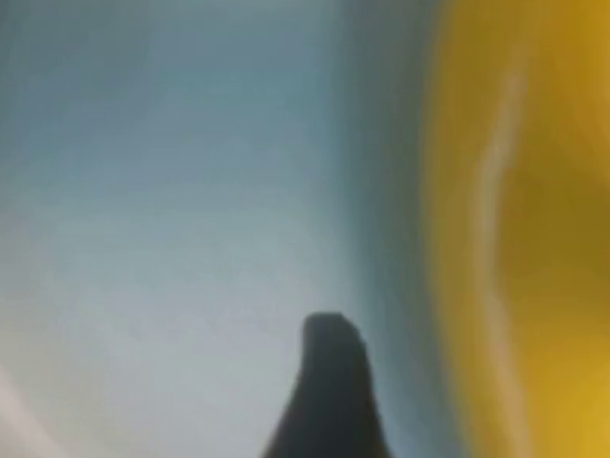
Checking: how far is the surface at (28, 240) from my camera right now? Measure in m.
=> 0.168 m.
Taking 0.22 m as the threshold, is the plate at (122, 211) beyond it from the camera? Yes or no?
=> No.
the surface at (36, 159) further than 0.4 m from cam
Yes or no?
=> No.
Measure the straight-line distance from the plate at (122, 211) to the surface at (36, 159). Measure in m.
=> 0.018 m.
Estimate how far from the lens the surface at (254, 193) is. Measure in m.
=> 0.172 m.
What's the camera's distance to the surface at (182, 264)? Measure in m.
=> 0.174 m.
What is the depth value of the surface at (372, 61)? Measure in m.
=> 0.167 m.
